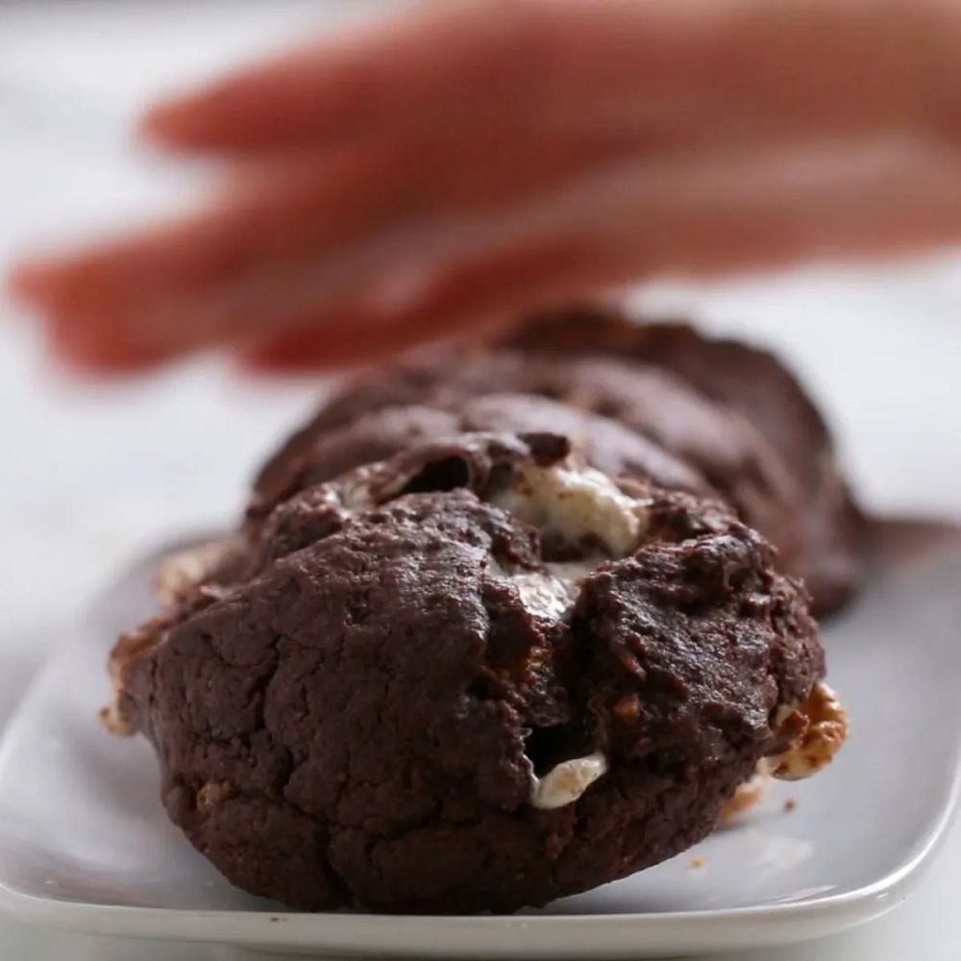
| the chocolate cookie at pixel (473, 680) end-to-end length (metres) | 0.088 |
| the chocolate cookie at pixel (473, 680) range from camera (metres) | 0.297 |
